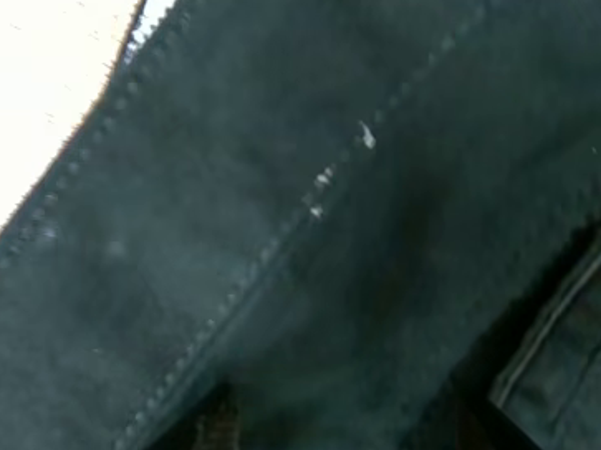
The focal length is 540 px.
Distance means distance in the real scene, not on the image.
Prompt: Please determine how far apart pixel (499,434) and pixel (169,447) are. Roughly is fine.
Response: roughly 4 cm

Prompt: Estimate how far from the lens pixel (10,187) is. Roughly is fine.
Response: roughly 13 cm

Prompt: Pixel (141,33) is how far from the camera? Roughly is fine.
Response: roughly 11 cm

Prompt: Identify the one closer to the camera: pixel (68,96) or pixel (169,447).
Response: pixel (169,447)

Prompt: Quick one: depth of pixel (2,181)? Roughly is fine.
Response: roughly 13 cm

